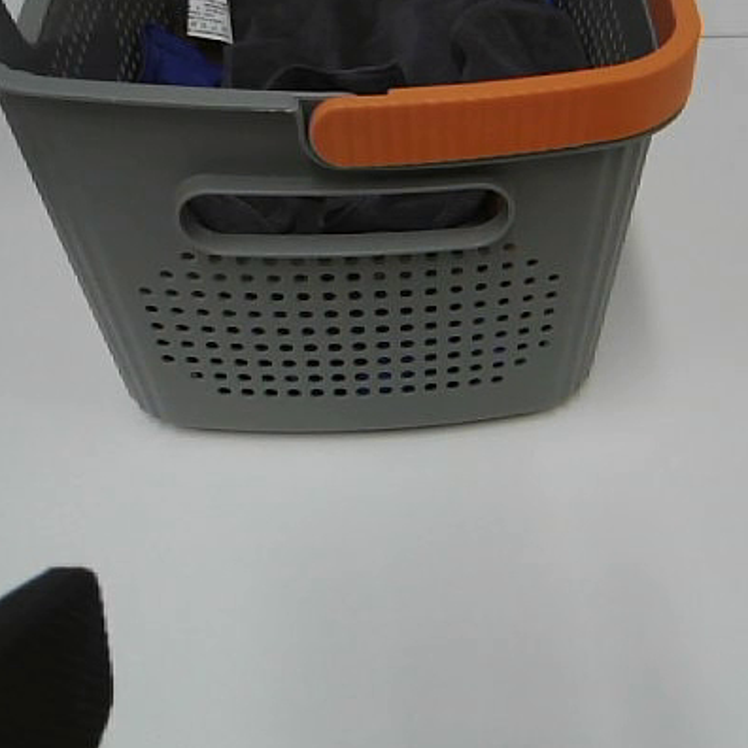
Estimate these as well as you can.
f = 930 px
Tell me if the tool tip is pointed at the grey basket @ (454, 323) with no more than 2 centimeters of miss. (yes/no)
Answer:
No.
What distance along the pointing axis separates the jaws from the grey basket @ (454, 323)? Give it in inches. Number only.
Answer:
10.7
